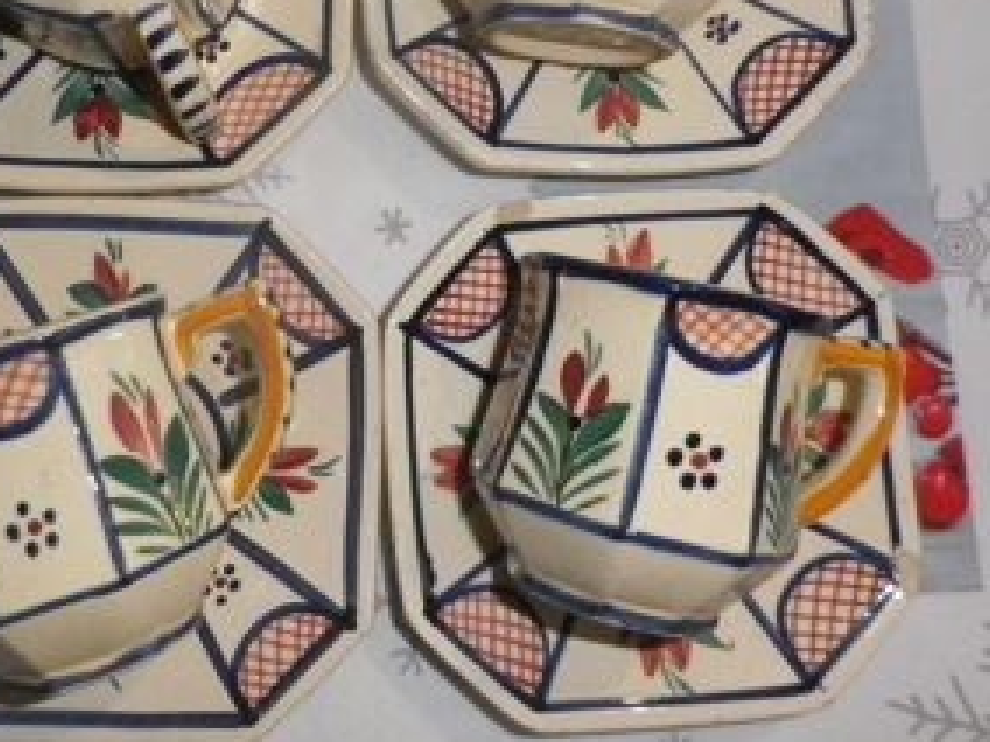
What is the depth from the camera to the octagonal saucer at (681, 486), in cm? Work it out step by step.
Edges: (641, 195), (641, 731)
Actual size across the line of sight ≈ 14.7 cm
Size in pixels = 731 − 195 = 536 px
Focal length ≈ 1210 px
Distance = focal length × actual size ÷ size in pixels = 1210 × 14.7 ÷ 536 = 33.2 cm
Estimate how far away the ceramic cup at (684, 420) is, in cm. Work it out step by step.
Edges: (498, 359), (881, 460)
Actual size across the line of sight ≈ 9.7 cm
Size in pixels = √((881 − 498)² + (460 − 359)²) = 396 px
Distance = focal length × actual size ÷ size in pixels = 1210 × 9.7 ÷ 396 = 29.6 cm
